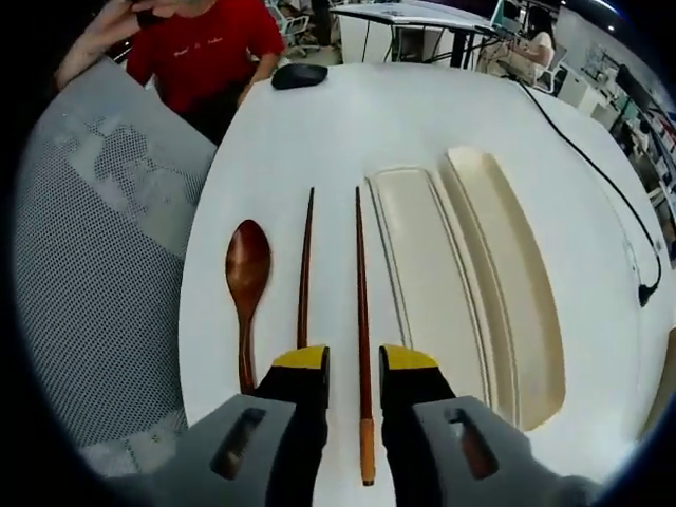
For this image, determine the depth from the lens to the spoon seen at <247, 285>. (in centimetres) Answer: Approximately 15 centimetres.
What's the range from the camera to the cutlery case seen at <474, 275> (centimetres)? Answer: Approximately 15 centimetres.
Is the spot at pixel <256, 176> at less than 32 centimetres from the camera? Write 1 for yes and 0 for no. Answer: 1
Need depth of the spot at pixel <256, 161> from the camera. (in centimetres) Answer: Approximately 22 centimetres.
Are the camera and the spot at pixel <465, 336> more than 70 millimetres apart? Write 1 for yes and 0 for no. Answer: 1
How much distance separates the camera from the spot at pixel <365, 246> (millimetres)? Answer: Approximately 164 millimetres.
